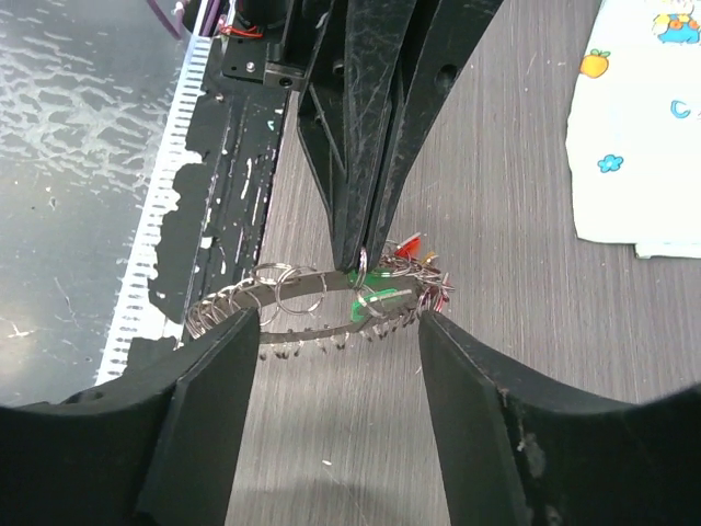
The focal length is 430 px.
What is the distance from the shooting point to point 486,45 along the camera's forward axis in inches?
21.54

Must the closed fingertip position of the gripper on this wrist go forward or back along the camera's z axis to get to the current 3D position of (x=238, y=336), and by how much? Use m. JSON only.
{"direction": "back", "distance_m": 0.025}

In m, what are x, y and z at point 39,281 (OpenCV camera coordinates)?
(-0.305, 0.013, 0.427)

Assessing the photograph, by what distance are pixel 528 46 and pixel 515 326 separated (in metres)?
0.367

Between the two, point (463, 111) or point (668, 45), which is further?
point (668, 45)

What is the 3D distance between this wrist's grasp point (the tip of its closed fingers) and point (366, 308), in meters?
0.044

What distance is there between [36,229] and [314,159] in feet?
1.287

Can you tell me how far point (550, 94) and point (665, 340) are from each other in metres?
0.315

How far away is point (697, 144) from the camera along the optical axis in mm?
513

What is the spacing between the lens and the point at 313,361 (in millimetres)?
424

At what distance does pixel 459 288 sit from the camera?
45.4 cm

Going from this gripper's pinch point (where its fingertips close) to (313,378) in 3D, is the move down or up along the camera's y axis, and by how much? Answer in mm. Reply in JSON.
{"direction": "down", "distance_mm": 90}

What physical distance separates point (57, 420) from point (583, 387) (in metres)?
0.485

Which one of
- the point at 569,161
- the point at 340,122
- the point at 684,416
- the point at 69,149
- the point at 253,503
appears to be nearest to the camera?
the point at 684,416

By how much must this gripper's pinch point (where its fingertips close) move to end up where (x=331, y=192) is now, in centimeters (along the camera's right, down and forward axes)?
(-0.4, -5.1, 4.0)

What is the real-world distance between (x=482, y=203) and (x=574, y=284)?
0.434 feet

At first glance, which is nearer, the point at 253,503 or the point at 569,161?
the point at 253,503

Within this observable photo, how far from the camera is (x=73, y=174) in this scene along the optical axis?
18.12 inches

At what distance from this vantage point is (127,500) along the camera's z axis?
67 millimetres

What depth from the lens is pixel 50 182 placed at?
456mm

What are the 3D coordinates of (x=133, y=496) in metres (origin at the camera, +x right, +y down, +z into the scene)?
(-0.034, 0.036, 0.068)

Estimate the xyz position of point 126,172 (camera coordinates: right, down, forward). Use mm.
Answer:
(-237, -104, 465)

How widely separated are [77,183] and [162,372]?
45.7 centimetres

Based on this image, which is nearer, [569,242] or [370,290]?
[370,290]

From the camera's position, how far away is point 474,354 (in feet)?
0.331

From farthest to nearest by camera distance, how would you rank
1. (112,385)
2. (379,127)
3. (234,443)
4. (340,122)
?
(340,122), (379,127), (234,443), (112,385)

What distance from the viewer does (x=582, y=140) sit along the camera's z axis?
0.510 meters
